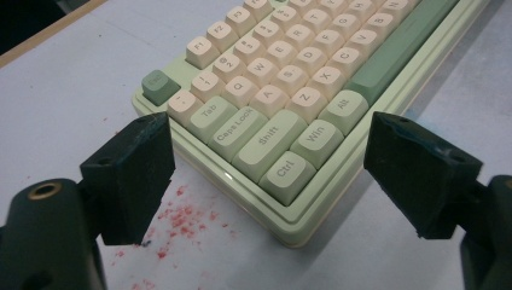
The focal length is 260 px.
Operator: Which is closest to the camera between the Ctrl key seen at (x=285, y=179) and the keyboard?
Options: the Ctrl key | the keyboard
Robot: the Ctrl key
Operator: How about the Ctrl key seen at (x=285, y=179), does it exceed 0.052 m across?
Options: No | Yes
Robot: No
